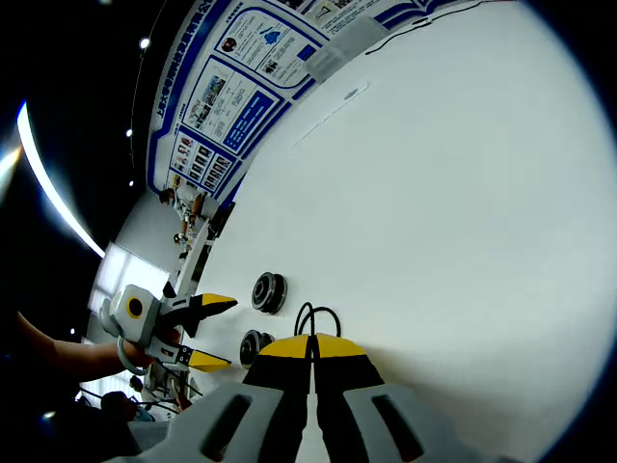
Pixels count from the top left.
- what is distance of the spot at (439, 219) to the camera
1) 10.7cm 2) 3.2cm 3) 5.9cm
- 1
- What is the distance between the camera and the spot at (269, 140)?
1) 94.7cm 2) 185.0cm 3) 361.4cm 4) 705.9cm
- 1
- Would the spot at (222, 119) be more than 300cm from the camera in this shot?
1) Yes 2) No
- 2
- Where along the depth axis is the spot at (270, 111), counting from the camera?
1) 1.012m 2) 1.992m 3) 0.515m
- 2
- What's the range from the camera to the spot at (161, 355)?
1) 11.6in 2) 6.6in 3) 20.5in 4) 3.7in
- 2
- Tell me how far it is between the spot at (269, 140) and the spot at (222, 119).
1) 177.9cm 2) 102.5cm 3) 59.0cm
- 1
